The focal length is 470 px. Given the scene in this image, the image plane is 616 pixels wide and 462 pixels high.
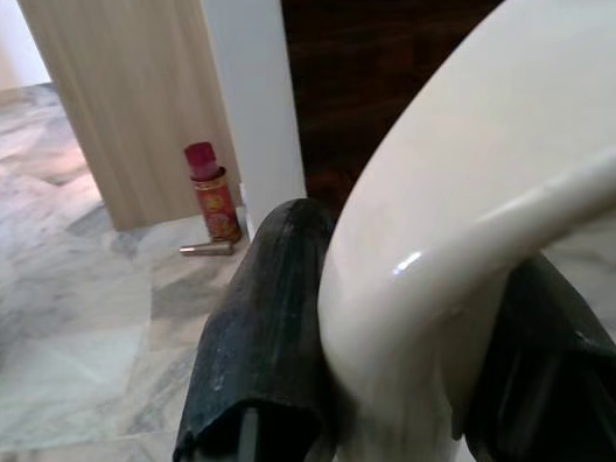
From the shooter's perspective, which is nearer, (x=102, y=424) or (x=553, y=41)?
(x=553, y=41)

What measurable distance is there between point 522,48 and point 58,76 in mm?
1415

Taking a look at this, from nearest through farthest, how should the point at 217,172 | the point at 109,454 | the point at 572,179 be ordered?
the point at 572,179 → the point at 109,454 → the point at 217,172

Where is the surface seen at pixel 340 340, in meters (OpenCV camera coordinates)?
(0.004, 0.014, 0.060)

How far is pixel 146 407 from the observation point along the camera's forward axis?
979 millimetres

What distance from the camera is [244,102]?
949mm

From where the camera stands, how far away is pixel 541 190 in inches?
2.29

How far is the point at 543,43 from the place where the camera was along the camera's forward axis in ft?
0.217

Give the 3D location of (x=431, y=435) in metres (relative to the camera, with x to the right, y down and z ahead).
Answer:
(0.018, 0.029, 0.067)

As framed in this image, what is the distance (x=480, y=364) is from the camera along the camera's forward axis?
6.6 cm

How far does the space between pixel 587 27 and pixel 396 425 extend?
59 millimetres

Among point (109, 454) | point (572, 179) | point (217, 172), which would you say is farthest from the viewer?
point (217, 172)

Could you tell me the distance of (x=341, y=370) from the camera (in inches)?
2.38

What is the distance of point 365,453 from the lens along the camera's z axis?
67 millimetres

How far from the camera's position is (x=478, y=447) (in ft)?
0.231

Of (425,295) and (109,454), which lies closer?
(425,295)

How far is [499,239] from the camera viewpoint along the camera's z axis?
0.061m

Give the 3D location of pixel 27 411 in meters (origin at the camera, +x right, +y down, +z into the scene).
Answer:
(-0.588, 0.378, 1.014)

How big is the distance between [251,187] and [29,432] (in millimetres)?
667

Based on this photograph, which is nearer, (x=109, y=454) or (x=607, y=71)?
(x=607, y=71)

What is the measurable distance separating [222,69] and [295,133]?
0.195m

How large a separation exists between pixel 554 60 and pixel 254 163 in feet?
3.208
